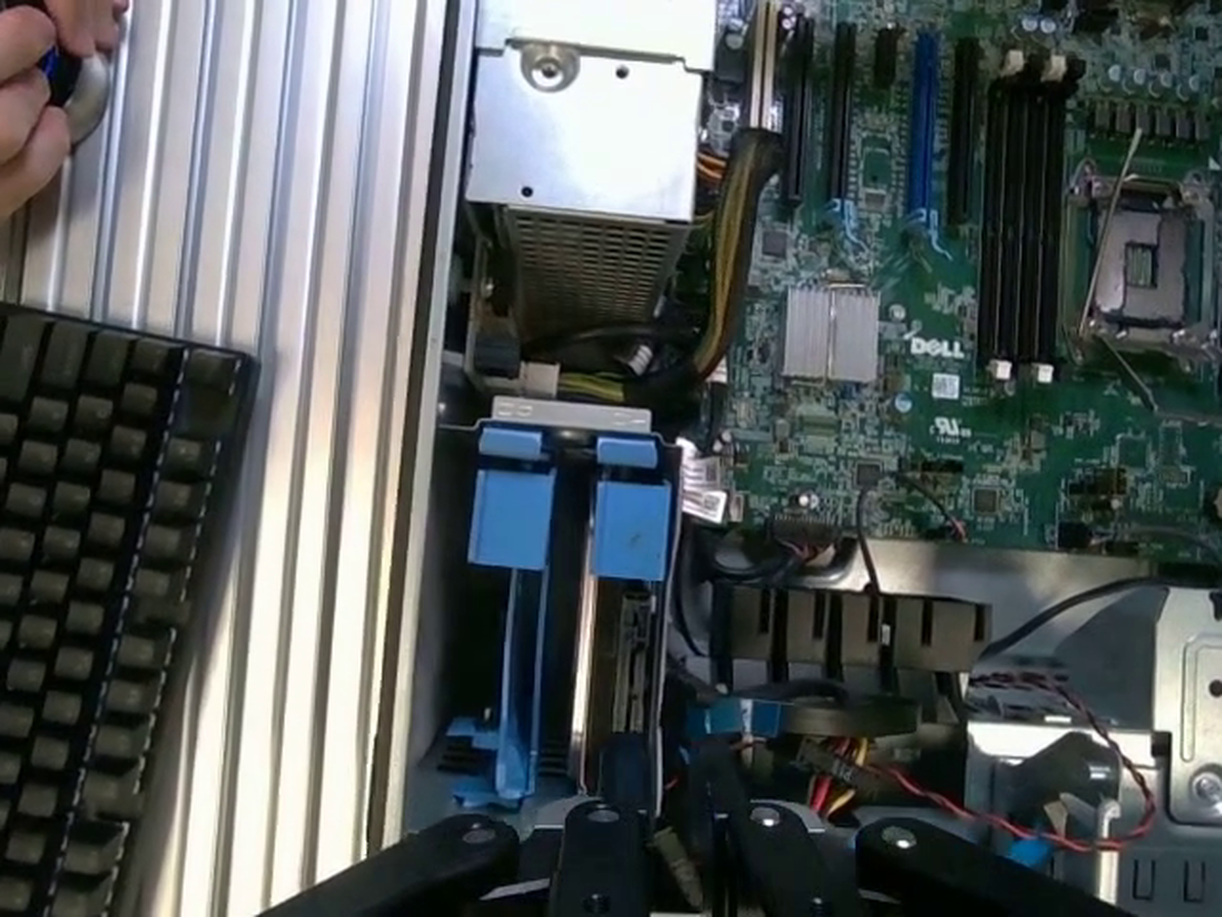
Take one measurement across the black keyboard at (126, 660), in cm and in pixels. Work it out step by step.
True size ≈ 21.9 cm
Endpoints: (126, 333), (126, 845)
Apparent size = 845 − 333 = 512 px
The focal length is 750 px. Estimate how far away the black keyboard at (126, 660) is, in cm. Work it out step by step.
Distance from the camera = focal length × true size ÷ apparent size = 750 × 21.9 ÷ 512 = 32.1 cm
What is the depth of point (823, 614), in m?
0.272
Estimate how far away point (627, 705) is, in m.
0.211
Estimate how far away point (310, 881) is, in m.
0.354
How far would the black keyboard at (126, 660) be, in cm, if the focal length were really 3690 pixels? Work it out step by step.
Distance from the camera = focal length × true size ÷ apparent size = 3690 × 21.9 ÷ 512 = 157.8 cm
